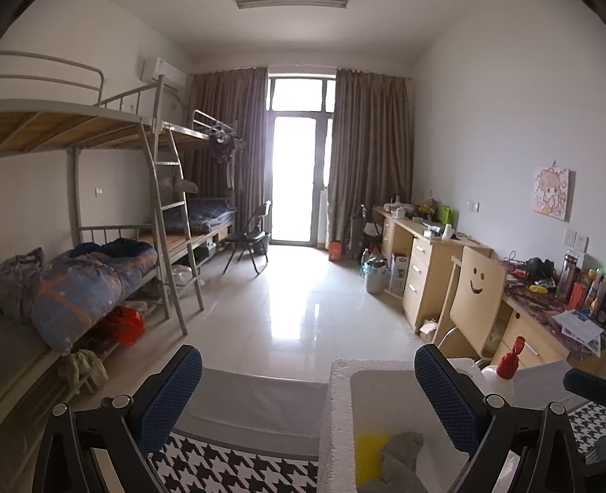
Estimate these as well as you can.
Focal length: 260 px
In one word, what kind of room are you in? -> Dormitory
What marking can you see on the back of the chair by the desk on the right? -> It has a smiley face on it.
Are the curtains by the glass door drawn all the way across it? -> No, the curtains are pulled apart to either side of the door.
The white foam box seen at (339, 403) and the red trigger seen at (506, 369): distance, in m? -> Roughly 0.21 metres
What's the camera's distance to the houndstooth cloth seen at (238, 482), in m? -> Roughly 0.20 metres
